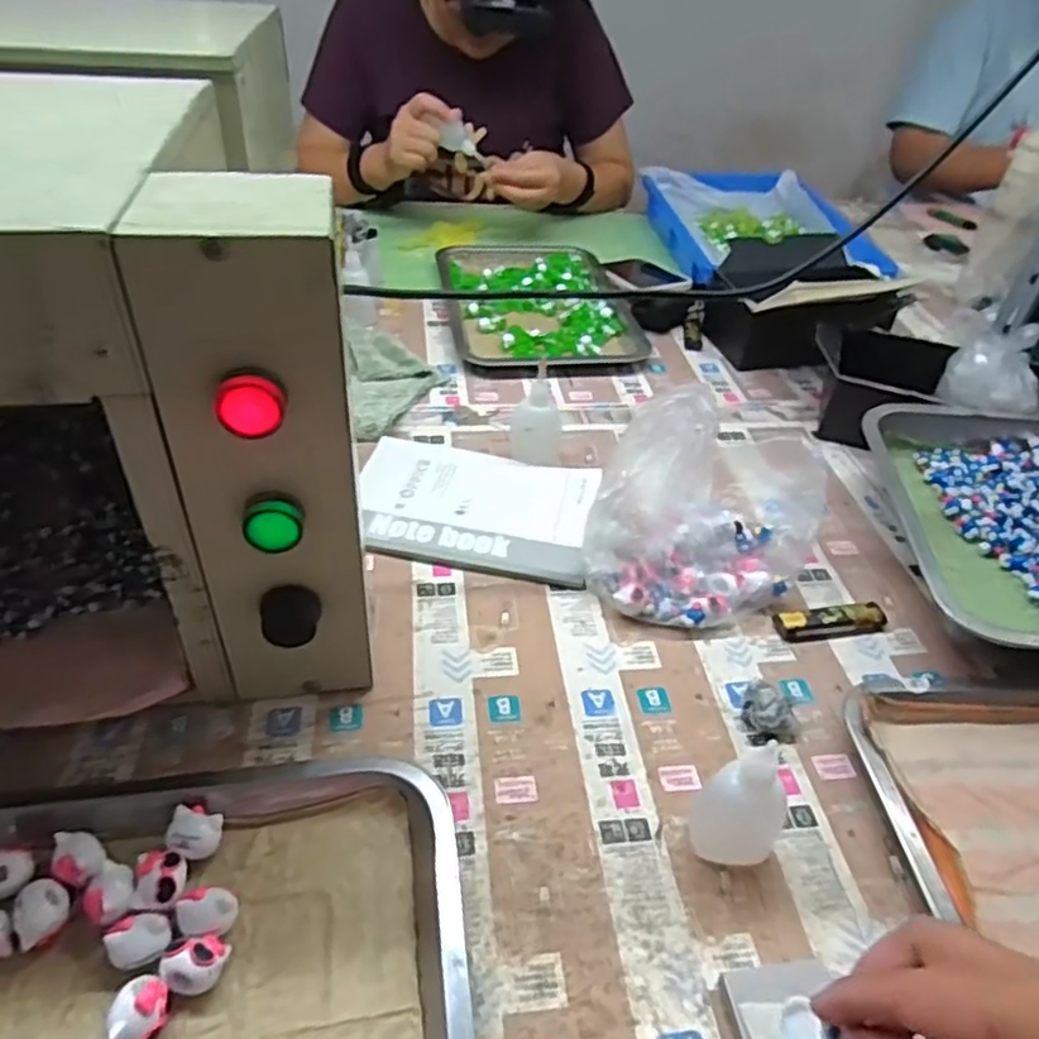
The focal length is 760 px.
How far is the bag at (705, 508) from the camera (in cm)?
55.0
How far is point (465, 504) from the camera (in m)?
0.610
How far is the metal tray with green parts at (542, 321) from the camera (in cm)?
91.2
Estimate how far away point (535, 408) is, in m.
0.638
